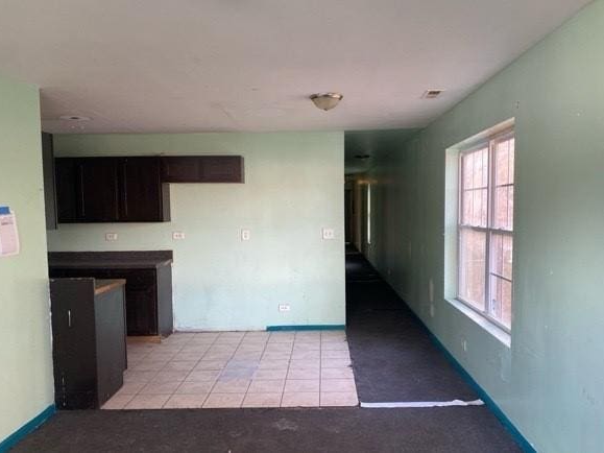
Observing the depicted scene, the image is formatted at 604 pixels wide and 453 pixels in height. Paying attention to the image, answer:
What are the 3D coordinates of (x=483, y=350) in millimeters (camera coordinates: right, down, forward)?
(1305, 889, 2963)

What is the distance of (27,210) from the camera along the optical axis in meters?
2.79

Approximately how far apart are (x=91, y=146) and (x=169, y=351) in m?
2.50

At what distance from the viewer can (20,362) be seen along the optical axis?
2686 mm

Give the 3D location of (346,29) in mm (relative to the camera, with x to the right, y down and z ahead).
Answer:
(213, -933, 1970)

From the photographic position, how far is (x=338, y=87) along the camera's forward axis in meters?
2.91

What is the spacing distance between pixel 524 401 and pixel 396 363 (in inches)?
58.1

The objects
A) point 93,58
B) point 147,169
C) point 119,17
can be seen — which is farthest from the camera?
point 147,169

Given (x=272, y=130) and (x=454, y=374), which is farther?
(x=272, y=130)

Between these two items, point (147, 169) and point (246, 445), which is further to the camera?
point (147, 169)

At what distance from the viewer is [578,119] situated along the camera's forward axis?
72.2 inches

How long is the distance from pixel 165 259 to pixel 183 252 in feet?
0.69

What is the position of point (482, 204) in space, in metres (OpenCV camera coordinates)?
(1.43, -0.18, 3.26)

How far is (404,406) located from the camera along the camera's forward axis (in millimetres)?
2930

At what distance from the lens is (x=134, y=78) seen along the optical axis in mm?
2694

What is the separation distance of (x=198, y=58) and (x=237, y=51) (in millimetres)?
255

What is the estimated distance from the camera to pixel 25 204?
2776 millimetres

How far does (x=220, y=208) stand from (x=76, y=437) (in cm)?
270

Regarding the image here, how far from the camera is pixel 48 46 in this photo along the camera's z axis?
2.17 m

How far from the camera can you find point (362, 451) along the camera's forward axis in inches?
95.1

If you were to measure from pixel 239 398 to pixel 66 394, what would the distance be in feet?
4.01

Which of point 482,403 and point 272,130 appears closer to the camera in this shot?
point 482,403

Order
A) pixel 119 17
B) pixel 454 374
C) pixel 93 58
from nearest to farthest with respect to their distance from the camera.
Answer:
pixel 119 17
pixel 93 58
pixel 454 374
